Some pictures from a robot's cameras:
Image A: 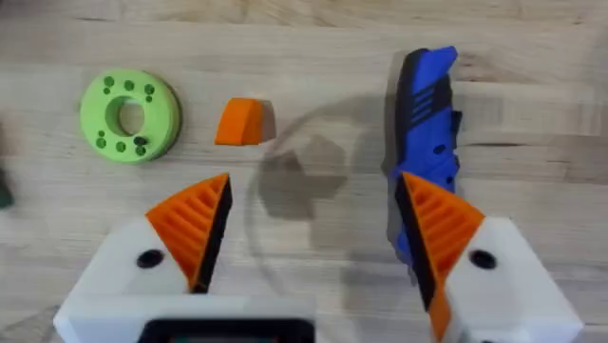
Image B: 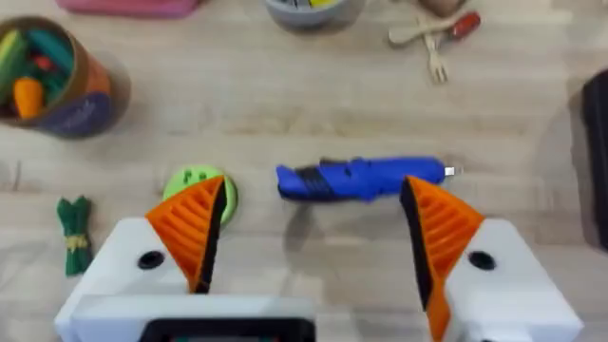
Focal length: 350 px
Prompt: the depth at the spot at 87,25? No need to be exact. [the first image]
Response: The spot at 87,25 lies at roughly 13 inches from the camera.

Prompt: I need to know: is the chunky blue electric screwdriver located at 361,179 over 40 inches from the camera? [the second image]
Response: Nope

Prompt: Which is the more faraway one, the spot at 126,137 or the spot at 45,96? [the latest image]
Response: For the spot at 126,137 versus the spot at 45,96, the deeper object is the spot at 126,137.

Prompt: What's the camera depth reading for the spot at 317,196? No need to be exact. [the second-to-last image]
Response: The distance between the lens and the spot at 317,196 is 14 inches.

